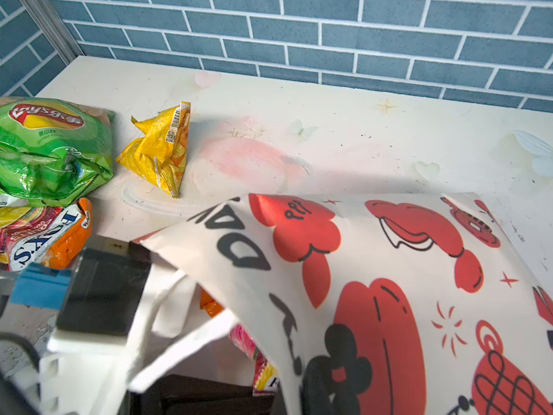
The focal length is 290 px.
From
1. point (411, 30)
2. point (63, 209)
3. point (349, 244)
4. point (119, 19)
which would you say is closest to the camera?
point (349, 244)

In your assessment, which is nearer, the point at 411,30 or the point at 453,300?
the point at 453,300

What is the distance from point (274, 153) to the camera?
1.439ft

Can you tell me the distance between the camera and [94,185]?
1.366 ft

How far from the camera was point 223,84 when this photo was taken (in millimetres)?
546

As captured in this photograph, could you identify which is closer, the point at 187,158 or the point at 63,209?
the point at 63,209

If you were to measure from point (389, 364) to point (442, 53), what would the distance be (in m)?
0.473

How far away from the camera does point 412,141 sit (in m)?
0.421

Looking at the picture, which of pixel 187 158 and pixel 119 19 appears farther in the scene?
pixel 119 19

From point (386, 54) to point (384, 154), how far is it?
167mm

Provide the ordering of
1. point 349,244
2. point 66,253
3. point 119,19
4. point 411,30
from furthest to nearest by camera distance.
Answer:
1. point 119,19
2. point 411,30
3. point 66,253
4. point 349,244

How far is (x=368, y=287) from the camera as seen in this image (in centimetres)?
13.3

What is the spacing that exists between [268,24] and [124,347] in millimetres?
503

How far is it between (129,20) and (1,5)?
0.705 feet

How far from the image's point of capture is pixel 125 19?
1.903 ft

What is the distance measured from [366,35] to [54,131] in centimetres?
45.3

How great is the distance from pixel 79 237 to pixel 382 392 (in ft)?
1.220

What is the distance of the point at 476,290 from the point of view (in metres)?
0.157

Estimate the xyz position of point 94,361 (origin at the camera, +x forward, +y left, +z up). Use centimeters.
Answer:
(12.3, 7.3, -5.9)

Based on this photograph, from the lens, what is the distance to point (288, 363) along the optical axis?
0.268ft

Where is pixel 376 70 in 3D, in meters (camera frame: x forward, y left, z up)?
(0.488, -0.172, 0.217)

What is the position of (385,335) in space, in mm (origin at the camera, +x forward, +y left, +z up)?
(122, -48, -52)

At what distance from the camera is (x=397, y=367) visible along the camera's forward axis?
0.115 meters
